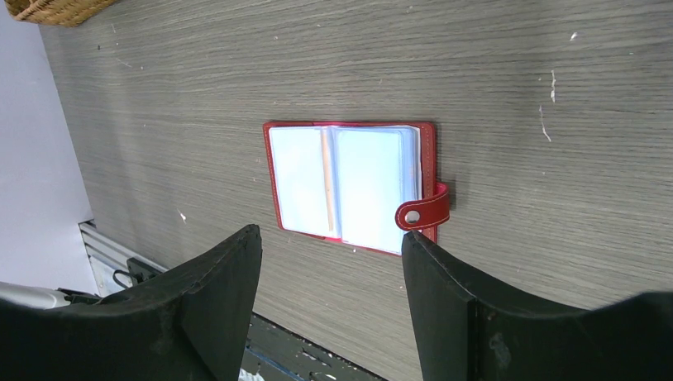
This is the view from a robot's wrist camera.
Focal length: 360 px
Input: Depth reading at the point at (412, 91)? Use a full sentence.
Output: The distance between the camera and the point at (412, 91) comes out to 9.4 in.
Input: Depth reading at the point at (521, 293)? Use a full sentence.
Output: The distance between the camera and the point at (521, 293) comes out to 3.1 in.
Input: Depth reading at the point at (172, 135)? Use a full sentence.
Output: The distance between the camera and the point at (172, 135) comes out to 16.9 in.
